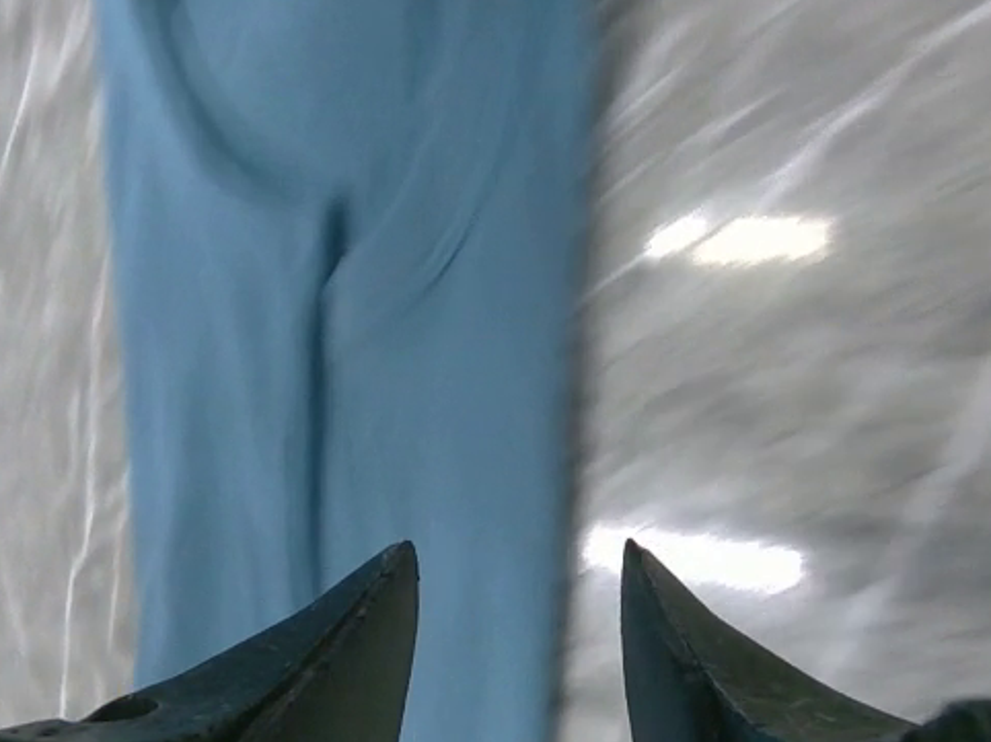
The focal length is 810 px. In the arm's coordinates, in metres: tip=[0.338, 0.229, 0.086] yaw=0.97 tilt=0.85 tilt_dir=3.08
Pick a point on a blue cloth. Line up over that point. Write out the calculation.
Blue cloth: at (348, 161)
Going straight down, the gripper lands at: (667, 496)
Error right in the image ~ -0.097 m
Error up in the image ~ 0.091 m
Image right, in the arm's axes = (cos(yaw), sin(yaw)) = (cos(0.97), sin(0.97)) = (0.565, 0.825)
Image up, in the arm's axes = (-sin(yaw), cos(yaw)) = (-0.825, 0.565)
Move = error right * image right + error up * image up = -0.097 * (0.565, 0.825) + 0.091 * (-0.825, 0.565) = (-0.130, -0.029) m
Goal = tip + move = (0.338, 0.229) + (-0.130, -0.029) = (0.208, 0.200) m
Distance to move = sqrt((-0.130)**2 + (-0.029)**2) = 0.133 m
Lined up before the move (within 0.02 m)? 0.133 >= 0.02, so no
